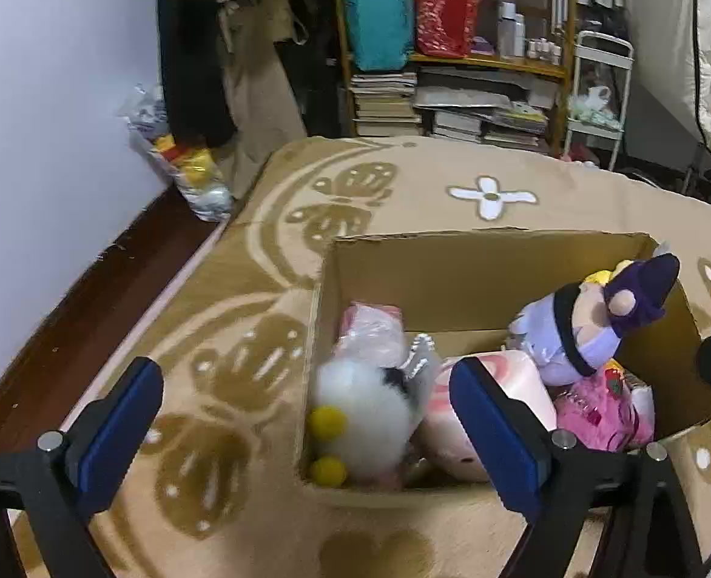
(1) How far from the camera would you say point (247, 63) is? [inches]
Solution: 34.4 in
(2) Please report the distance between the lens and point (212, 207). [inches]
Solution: 44.2 in
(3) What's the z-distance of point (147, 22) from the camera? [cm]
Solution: 81.1 cm
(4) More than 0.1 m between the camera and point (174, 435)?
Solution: yes
